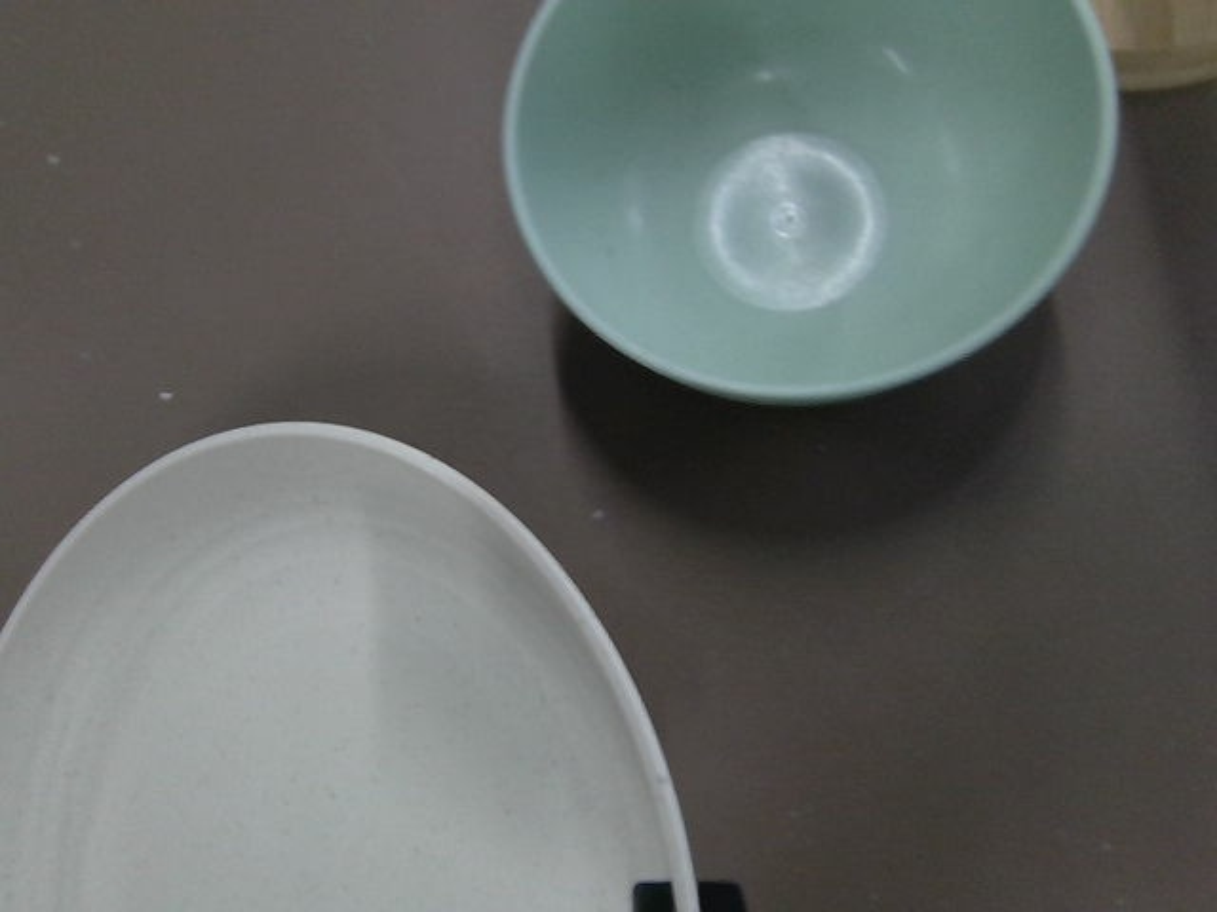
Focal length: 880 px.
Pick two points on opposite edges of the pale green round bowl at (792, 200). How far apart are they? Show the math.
Physical span ≈ 12.6 cm
Opposite edges: (512, 201), (1100, 201)
Span in pixels = 1100 − 512 = 588 px
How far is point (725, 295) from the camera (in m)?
0.241
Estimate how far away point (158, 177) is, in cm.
29.3
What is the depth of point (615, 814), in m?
0.173
